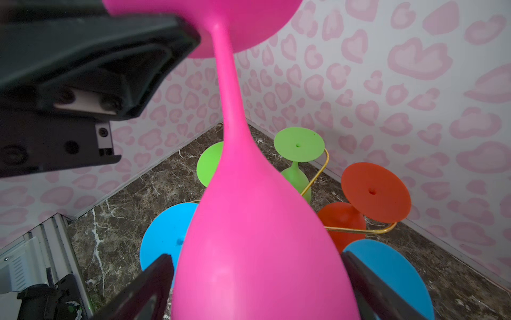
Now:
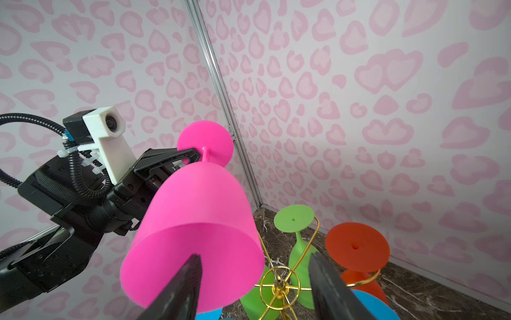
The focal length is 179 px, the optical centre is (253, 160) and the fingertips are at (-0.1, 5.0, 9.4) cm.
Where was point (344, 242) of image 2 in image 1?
[361, 184]
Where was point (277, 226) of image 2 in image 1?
[277, 150]
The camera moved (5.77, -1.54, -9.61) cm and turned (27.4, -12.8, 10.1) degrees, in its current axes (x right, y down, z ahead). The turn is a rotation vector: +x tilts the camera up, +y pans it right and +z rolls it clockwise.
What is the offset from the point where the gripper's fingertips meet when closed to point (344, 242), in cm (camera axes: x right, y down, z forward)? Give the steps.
In image 1: (361, 184)
Lens distortion: small
Without the rotation = (361, 184) rotated by (-27.4, 12.8, -10.1) degrees = (471, 268)
Disparity in x = 471 − 344 = 127 px
Pixels from centre = 471 − 253 = 218 px
Depth = (focal length × move right − pixels from centre × move ahead) / disparity = (179 × 5.77 − 218 × (-9.61)) / 127 = (1032.83 − (-2094.98)) / 127 = 3127.81 / 127 = 24.6 cm
Right of the camera ≈ 12.5 cm
Down from the camera ≈ 10.5 cm
Offset = (right, down, depth) − fingertips = (12.5, 10.5, 24.6) − (-0.1, 5.0, 9.4) = (12.6, 5.5, 15.2) cm
Between the fingers? no
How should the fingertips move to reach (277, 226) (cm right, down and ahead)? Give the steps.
In image 1: (277, 150)
Lens distortion: small
Without the rotation = (277, 150) rotated by (-27.4, 12.8, -10.1) degrees = (330, 234)
Disparity in x = 330 − 277 = 53 px
Pixels from centre = 330 − 253 = 77 px
Depth = (focal length × move right − pixels from centre × move ahead) / disparity = (179 × 5.77 − 77 × (-9.61)) / 53 = (1032.83 − (-739.97)) / 53 = 1772.8 / 53 = 33.4 cm
Right of the camera ≈ 4.3 cm
Down from the camera ≈ 11.4 cm
Offset = (right, down, depth) − fingertips = (4.3, 11.4, 33.4) − (-0.1, 5.0, 9.4) = (4.4, 6.4, 24.0) cm
Between the fingers? no
